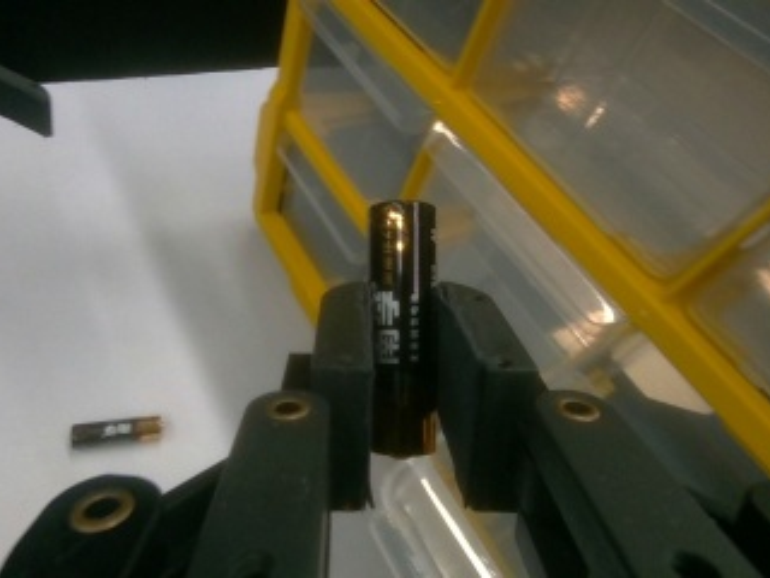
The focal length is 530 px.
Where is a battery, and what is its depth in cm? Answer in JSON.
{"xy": [400, 220], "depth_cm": 10.0}
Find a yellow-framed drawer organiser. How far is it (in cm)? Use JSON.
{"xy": [624, 136], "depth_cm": 17.8}
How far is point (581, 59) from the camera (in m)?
0.18
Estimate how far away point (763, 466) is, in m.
0.16
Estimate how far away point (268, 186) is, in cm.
39.6
